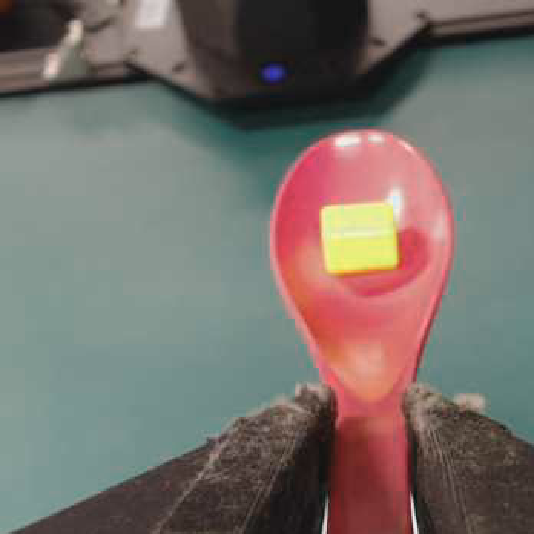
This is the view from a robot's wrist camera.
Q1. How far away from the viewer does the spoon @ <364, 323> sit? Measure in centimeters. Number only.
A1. 19.7

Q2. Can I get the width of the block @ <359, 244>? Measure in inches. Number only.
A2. 0.6

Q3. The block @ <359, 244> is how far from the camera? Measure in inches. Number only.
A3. 8.0

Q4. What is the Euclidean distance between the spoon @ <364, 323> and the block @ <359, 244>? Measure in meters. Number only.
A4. 0.017

